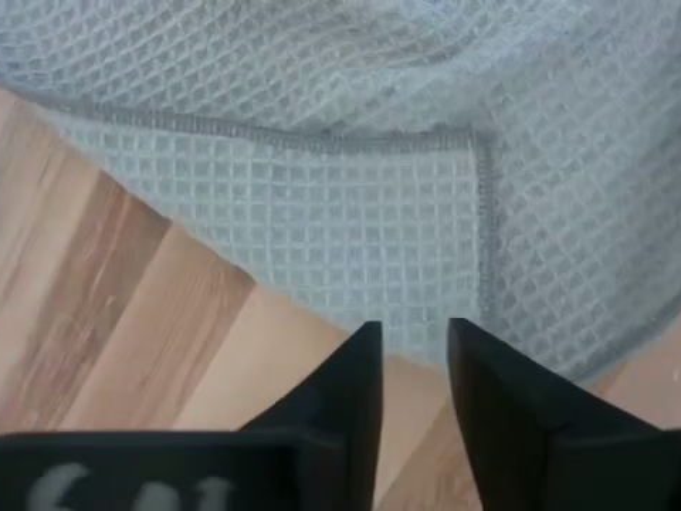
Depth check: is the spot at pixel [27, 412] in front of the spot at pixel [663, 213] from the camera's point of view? No
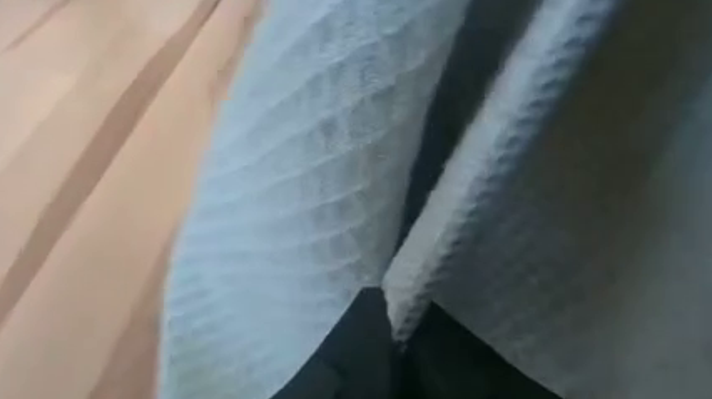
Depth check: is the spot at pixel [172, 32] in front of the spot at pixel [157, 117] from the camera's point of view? No
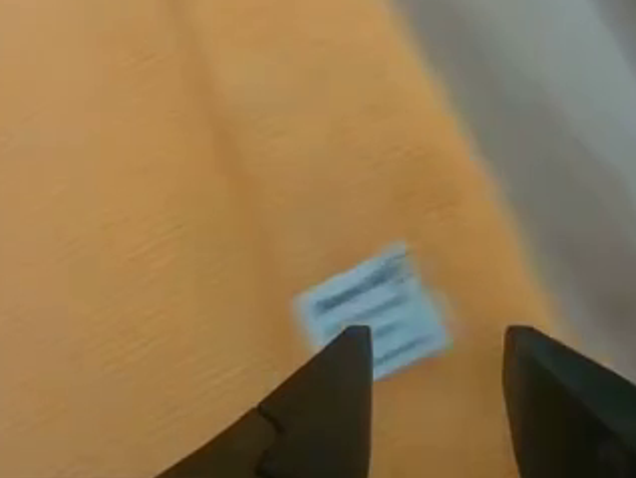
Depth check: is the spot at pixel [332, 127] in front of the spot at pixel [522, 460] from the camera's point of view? No
